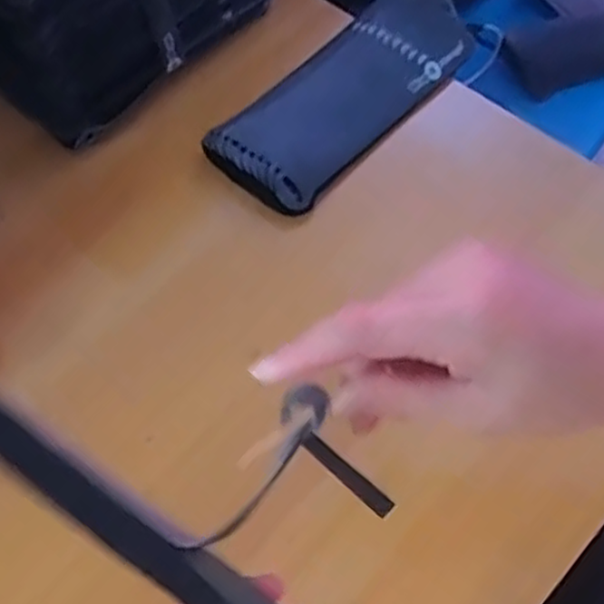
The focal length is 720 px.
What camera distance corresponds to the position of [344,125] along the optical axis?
530 mm

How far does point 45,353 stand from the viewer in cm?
46.5

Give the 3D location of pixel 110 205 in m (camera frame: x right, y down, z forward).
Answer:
(-0.132, -0.066, 0.497)

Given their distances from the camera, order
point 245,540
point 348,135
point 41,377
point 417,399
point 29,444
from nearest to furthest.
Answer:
point 29,444 → point 417,399 → point 245,540 → point 41,377 → point 348,135

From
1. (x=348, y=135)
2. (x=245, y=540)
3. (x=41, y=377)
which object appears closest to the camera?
(x=245, y=540)

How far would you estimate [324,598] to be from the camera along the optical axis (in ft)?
1.251

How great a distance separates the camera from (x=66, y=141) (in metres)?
0.515

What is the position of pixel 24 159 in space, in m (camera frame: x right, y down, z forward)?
(-0.199, -0.102, 0.517)

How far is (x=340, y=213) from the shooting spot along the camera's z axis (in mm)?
498

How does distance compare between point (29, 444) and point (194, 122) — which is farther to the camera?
point (194, 122)

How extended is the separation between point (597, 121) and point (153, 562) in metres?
0.603

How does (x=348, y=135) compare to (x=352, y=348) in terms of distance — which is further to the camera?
(x=348, y=135)

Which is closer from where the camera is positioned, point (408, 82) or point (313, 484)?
point (313, 484)

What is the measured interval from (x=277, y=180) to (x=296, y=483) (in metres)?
0.199

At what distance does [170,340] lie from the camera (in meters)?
0.478

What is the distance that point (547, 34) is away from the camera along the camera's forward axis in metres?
0.752

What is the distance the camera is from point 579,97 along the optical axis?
0.684m

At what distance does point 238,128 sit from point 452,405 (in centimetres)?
30.7

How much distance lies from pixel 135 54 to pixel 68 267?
16.1 cm

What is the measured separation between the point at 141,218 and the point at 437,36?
263 millimetres

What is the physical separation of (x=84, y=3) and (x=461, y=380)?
370mm

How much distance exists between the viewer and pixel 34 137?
0.526 m

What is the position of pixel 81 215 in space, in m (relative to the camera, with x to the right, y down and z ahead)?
(-0.152, -0.059, 0.495)
